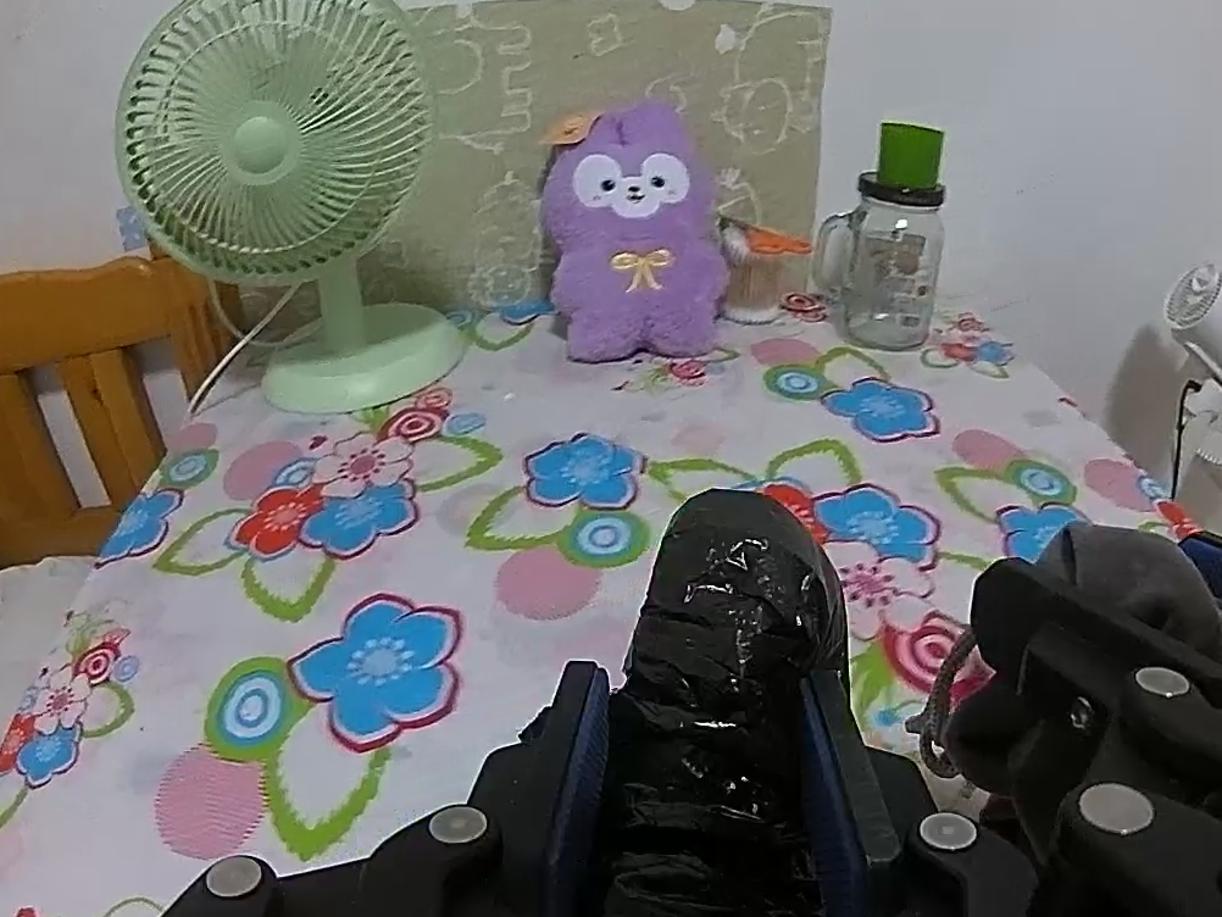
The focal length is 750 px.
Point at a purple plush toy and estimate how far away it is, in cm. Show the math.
Pixel: (628, 198)
Edge pixels: (554, 241), (714, 223)
Span in the image = sqrt((714 - 554)**2 + (241 - 223)**2) = 161 px
Real span ~ 12.8 cm
Distance = focal length * real span / span in the image = 750 * 12.8 / 161 = 59.6 cm
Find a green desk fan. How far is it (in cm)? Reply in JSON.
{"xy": [276, 104], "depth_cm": 34.4}
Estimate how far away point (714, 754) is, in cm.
10.8
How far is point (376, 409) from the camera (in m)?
0.516
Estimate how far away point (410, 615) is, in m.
0.349
